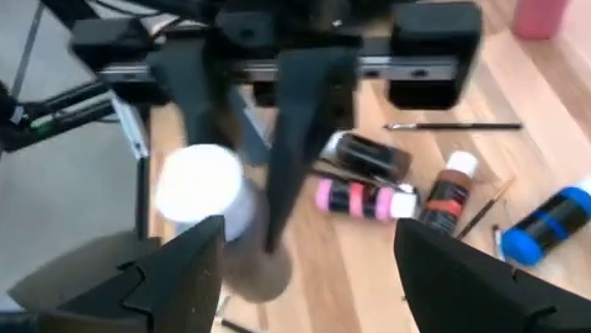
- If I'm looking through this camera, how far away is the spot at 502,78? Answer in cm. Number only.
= 46.7
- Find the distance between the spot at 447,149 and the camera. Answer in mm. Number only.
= 444
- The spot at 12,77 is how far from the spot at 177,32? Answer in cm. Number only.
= 272.3
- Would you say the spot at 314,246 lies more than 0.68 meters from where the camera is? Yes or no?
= no
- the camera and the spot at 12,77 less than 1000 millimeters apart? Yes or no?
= no
